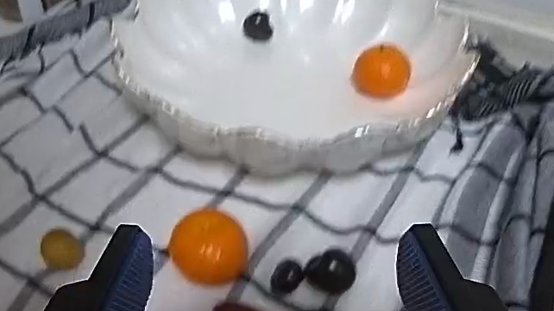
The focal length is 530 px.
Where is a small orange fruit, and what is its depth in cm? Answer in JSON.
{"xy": [206, 239], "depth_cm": 28.0}
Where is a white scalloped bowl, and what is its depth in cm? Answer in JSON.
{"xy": [278, 107], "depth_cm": 42.4}
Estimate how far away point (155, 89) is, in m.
0.403
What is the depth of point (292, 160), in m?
0.321
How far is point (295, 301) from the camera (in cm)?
28.1
